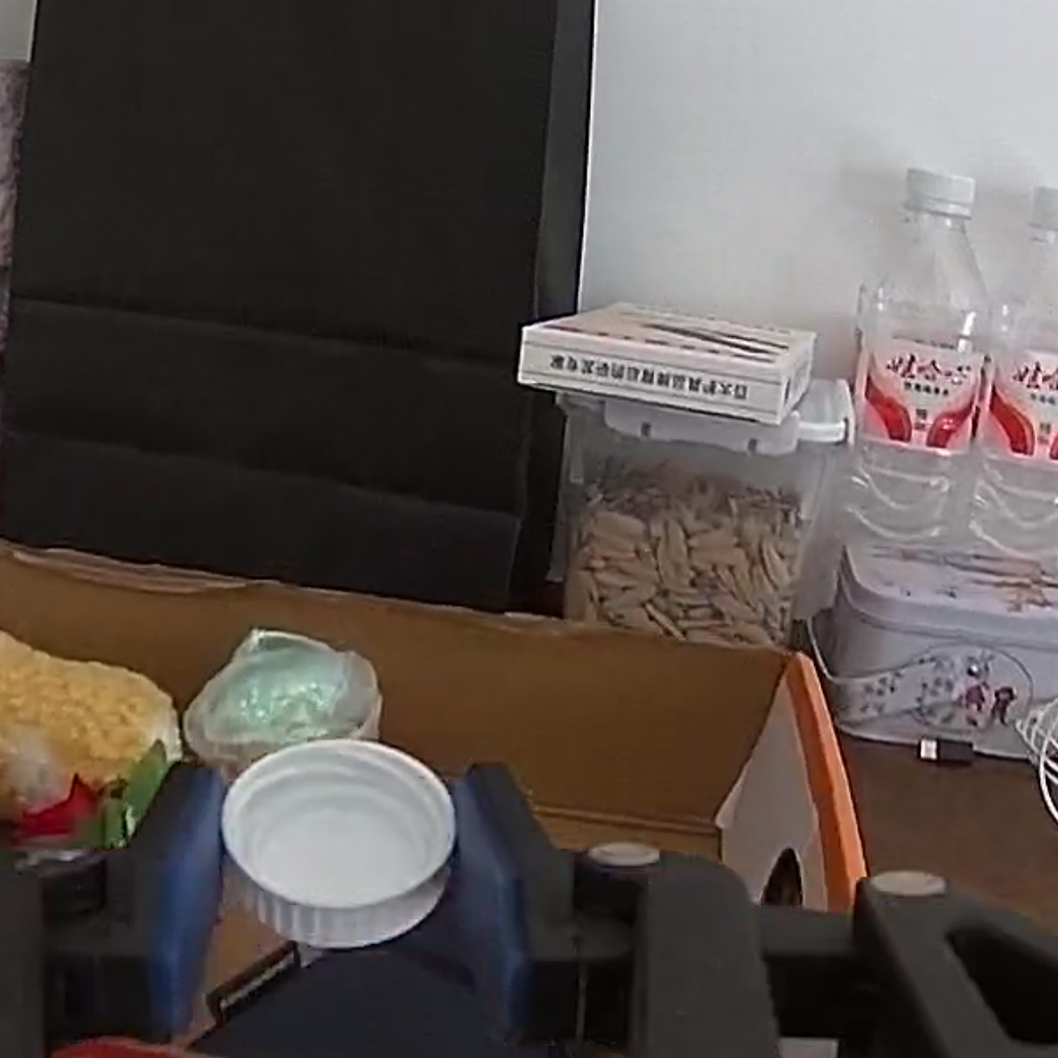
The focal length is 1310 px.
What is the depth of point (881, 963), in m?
0.08
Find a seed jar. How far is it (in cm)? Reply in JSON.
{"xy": [689, 521], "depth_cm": 52.0}
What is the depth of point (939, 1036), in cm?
6.7
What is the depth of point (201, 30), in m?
0.55
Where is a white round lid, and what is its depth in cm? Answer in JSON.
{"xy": [338, 828], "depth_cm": 12.4}
